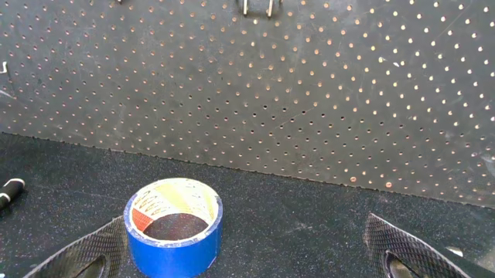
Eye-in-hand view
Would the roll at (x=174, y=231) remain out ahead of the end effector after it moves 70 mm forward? yes
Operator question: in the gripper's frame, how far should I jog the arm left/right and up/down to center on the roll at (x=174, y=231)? left: 81 mm, down: 145 mm
